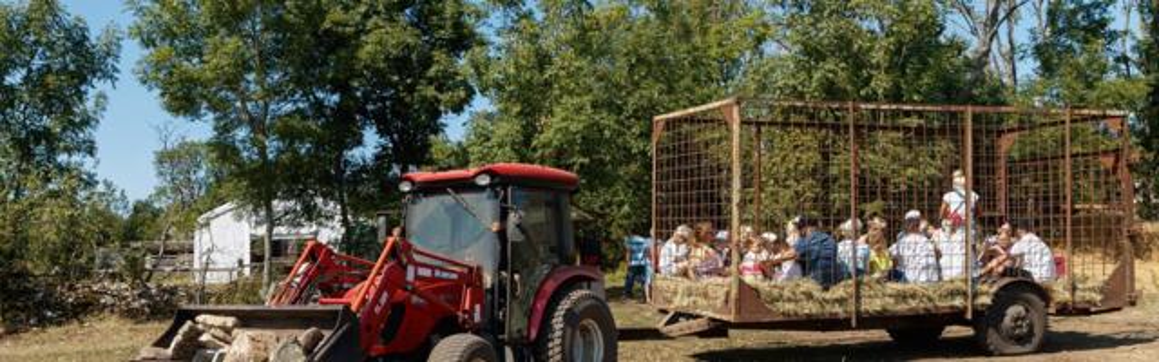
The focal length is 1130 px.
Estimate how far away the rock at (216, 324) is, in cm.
780.9
